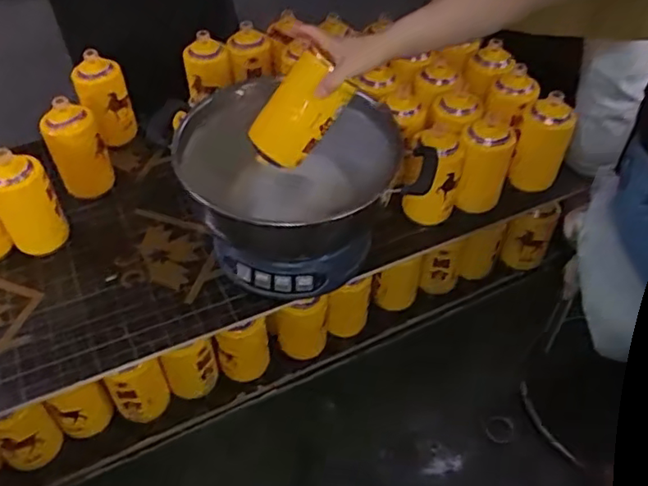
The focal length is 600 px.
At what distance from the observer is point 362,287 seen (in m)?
1.08

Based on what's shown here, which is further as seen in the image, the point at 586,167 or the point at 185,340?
the point at 586,167

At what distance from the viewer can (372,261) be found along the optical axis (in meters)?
1.03

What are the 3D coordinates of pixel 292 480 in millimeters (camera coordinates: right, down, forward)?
(-60, 448, 1132)

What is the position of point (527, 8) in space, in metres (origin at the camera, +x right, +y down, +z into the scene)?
(0.270, -0.311, 0.798)

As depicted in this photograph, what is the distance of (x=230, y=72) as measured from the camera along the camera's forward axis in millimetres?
1196

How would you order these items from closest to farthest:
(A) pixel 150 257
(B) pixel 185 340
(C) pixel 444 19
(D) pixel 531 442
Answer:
(C) pixel 444 19, (B) pixel 185 340, (A) pixel 150 257, (D) pixel 531 442

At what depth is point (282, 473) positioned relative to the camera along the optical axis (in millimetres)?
1146

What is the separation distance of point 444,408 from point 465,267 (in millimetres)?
280

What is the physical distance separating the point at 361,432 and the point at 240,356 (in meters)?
0.30

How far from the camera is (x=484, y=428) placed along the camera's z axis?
1.16m

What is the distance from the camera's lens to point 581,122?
130.9cm

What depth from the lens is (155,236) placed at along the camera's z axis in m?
1.06

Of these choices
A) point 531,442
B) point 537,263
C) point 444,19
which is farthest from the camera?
point 537,263

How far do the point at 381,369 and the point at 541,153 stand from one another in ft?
1.68

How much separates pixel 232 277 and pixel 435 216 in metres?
0.38

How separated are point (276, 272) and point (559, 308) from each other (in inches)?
21.88

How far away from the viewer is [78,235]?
106.3 cm

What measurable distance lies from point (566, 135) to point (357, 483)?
737 millimetres

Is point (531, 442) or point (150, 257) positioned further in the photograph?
point (531, 442)

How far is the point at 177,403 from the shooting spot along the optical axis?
3.425ft

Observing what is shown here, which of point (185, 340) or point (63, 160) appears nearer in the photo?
point (185, 340)

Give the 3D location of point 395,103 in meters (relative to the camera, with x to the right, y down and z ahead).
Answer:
(0.131, -0.254, 1.092)
